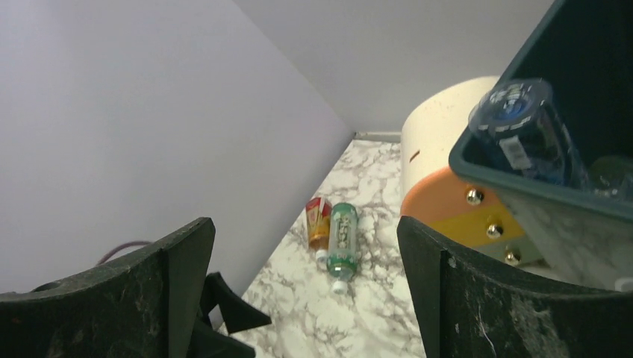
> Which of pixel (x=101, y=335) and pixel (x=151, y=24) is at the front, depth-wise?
Pixel (x=101, y=335).
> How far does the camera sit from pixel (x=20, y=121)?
65.7 cm.
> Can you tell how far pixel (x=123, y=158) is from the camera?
76.4 cm.
